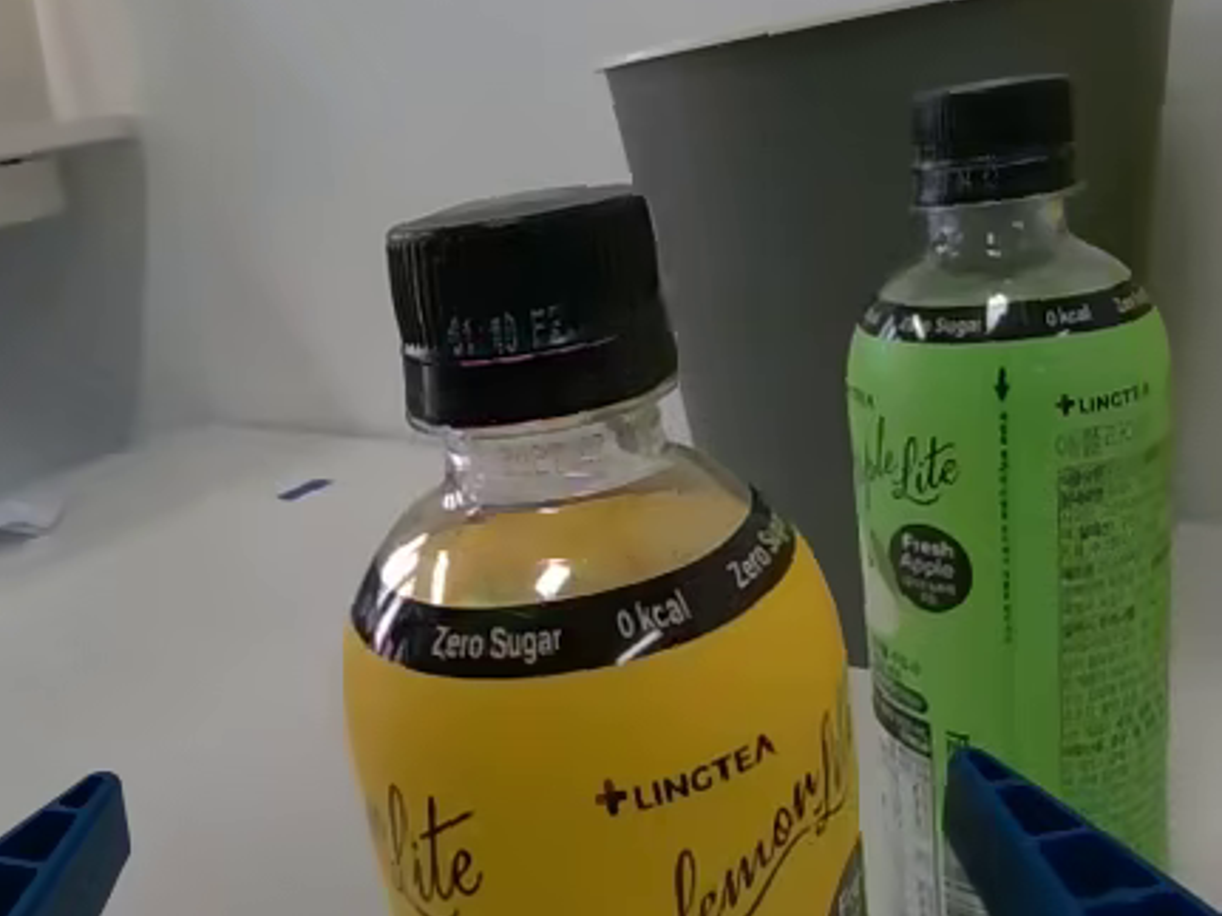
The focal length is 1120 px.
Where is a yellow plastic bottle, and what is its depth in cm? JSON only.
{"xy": [622, 838], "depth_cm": 11.3}
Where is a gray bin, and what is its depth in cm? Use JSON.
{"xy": [798, 270], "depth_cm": 37.0}
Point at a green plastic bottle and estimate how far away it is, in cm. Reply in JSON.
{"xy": [1013, 540], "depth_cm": 21.3}
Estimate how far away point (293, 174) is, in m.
0.79
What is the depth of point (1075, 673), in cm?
22.0
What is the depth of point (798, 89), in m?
0.34
